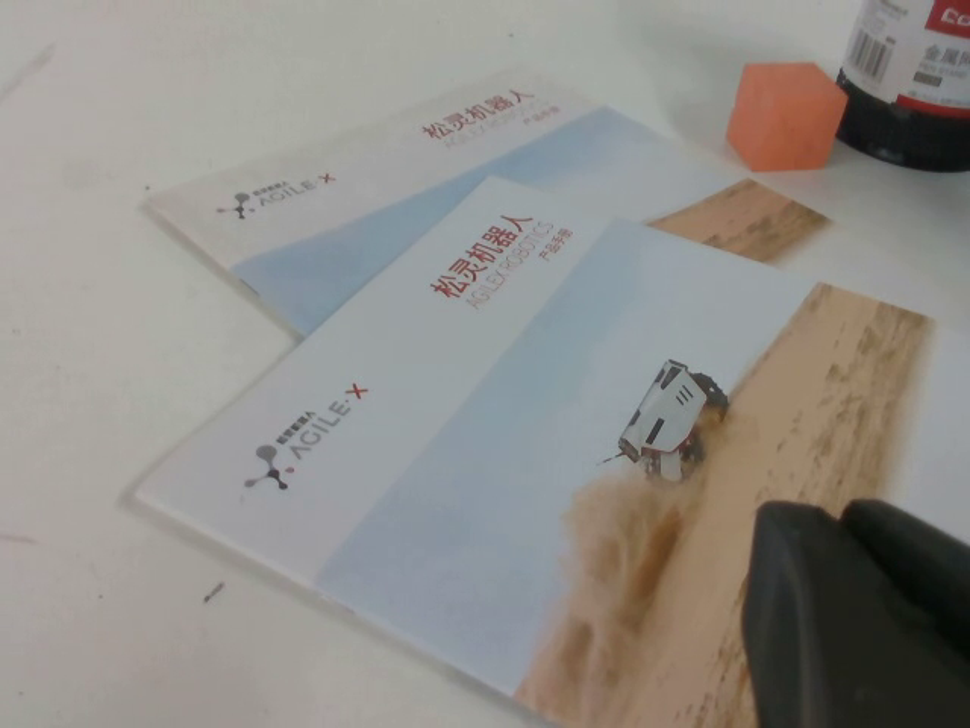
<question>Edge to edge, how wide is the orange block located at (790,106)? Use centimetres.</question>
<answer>~4.8 centimetres</answer>
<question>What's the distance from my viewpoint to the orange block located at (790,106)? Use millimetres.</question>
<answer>~394 millimetres</answer>
